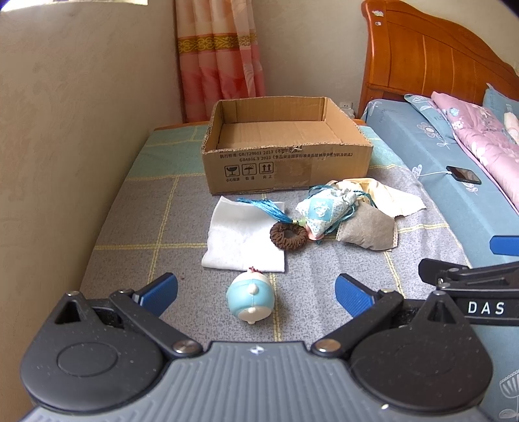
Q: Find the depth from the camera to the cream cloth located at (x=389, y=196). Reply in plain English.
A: The cream cloth located at (x=389, y=196) is at a depth of 34.3 centimeters.
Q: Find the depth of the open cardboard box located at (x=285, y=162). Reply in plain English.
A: The open cardboard box located at (x=285, y=162) is at a depth of 33.7 centimeters.
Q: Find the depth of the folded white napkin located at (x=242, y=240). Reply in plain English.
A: The folded white napkin located at (x=242, y=240) is at a depth of 30.2 centimeters.
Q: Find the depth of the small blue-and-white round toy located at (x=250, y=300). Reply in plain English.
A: The small blue-and-white round toy located at (x=250, y=300) is at a depth of 20.7 centimeters.
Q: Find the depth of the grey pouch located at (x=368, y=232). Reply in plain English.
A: The grey pouch located at (x=368, y=232) is at a depth of 28.0 centimeters.
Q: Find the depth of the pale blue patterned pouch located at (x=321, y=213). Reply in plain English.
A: The pale blue patterned pouch located at (x=321, y=213) is at a depth of 28.5 centimeters.
